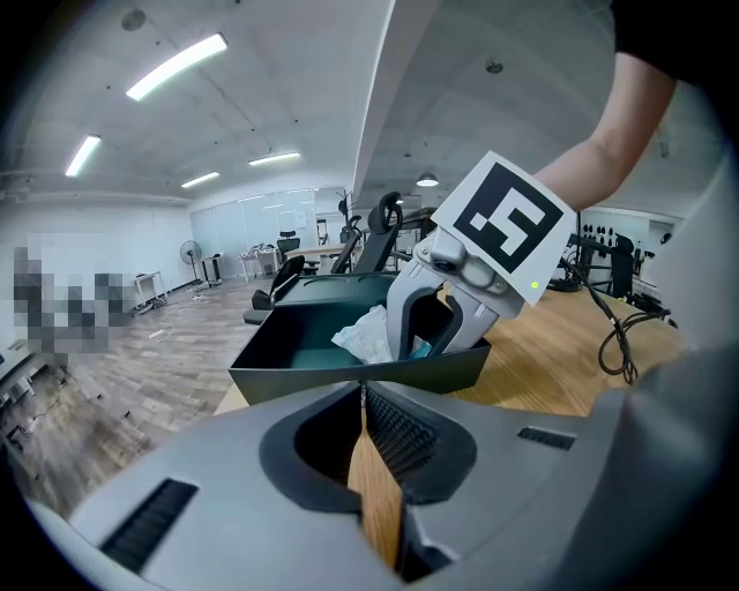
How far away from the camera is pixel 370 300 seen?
25.1cm

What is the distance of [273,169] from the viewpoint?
4101 mm

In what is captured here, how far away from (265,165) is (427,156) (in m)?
4.888

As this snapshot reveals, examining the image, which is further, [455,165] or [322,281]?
[455,165]

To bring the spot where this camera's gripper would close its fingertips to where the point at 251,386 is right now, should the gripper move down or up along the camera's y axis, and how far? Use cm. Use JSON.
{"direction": "down", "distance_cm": 3.2}

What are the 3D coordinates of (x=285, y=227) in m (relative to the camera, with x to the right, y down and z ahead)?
(-2.489, -2.083, 4.794)

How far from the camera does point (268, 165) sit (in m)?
4.019

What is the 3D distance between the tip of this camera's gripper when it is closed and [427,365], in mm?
60

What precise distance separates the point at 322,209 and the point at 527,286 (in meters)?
5.774

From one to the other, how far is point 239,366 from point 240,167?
21.595ft

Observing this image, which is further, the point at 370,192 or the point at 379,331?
the point at 370,192

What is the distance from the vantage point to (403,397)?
7.6cm

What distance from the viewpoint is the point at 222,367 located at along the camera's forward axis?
124.1 centimetres

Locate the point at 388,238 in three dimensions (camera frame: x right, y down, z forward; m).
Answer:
(0.077, -0.215, 0.620)

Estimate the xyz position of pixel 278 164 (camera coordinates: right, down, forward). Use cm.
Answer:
(-262.4, -390.8, 407.0)

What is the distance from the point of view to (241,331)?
1.842 meters

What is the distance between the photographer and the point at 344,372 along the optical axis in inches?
5.43

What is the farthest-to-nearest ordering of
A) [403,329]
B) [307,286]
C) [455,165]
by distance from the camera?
[455,165], [307,286], [403,329]

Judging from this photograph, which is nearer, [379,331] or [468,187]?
[468,187]

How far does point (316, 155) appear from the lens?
405.3 cm

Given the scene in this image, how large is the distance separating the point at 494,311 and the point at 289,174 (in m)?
6.031

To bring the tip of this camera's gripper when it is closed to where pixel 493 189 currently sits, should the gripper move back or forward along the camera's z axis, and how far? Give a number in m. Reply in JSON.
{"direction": "back", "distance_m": 0.026}

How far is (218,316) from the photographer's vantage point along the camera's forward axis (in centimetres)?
220.9

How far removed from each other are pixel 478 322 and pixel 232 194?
666.2cm

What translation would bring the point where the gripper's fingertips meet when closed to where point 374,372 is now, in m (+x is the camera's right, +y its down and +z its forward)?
(-0.002, 0.012, 0.032)

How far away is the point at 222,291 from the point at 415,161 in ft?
21.614

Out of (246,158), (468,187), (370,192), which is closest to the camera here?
(468,187)
